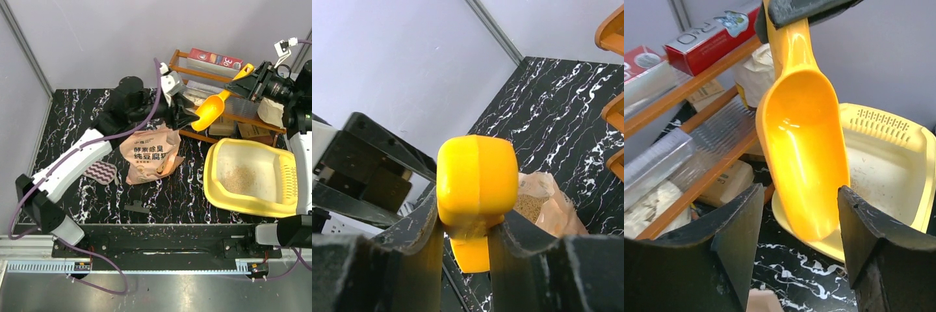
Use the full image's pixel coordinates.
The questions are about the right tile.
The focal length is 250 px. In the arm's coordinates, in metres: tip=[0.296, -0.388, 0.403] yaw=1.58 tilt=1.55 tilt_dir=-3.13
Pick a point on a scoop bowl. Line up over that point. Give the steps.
Scoop bowl: at (801, 149)
Where the gripper would land: (800, 219)
Offset right in the picture ≈ 0.000 m
Offset up in the picture ≈ 0.045 m
Picture right, in the arm's axes = (cos(yaw), sin(yaw)) = (cos(1.58), sin(1.58)) = (-0.009, 1.000)
Picture up, in the arm's axes = (-sin(yaw), cos(yaw)) = (-1.000, -0.009)
Move = offset right × picture right + offset up × picture up = 0.000 × (-0.009, 1.000) + 0.045 × (-1.000, -0.009) = (-0.045, 0.000) m
Goal = tip + move = (0.296, -0.388) + (-0.045, 0.000) = (0.251, -0.388) m
Length of the move = √((-0.045)² + 0.000²) = 0.045 m
Lined up before the move (within 0.02 m)? 0.045 ≥ 0.02, so no
